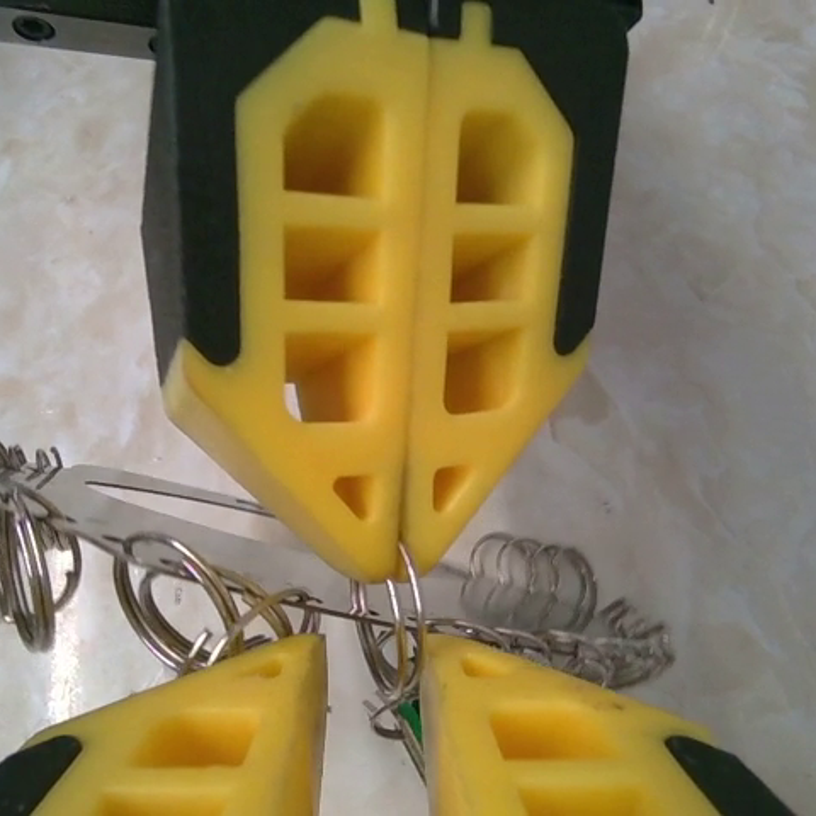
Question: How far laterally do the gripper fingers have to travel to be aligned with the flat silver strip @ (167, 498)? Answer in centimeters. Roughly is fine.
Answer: Left by 7cm

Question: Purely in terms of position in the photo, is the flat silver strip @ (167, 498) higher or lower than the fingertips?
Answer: Higher

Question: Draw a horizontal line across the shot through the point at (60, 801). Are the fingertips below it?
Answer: No

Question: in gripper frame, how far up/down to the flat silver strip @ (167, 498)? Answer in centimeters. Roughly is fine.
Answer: Down by 6cm

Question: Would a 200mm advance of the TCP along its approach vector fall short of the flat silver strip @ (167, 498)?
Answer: No

